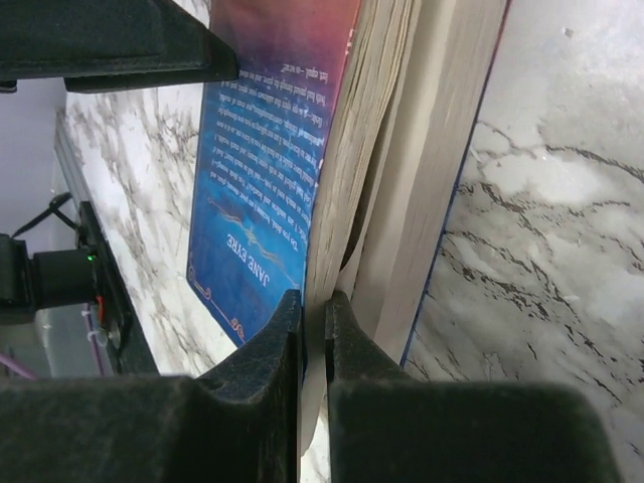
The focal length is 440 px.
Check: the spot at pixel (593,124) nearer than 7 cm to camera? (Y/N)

N

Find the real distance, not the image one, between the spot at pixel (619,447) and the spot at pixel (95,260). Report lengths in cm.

50.4

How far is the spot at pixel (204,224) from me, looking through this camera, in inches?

9.1

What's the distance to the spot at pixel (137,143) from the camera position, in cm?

38.7

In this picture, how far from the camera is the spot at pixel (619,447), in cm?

11.0

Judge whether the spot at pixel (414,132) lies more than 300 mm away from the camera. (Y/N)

N

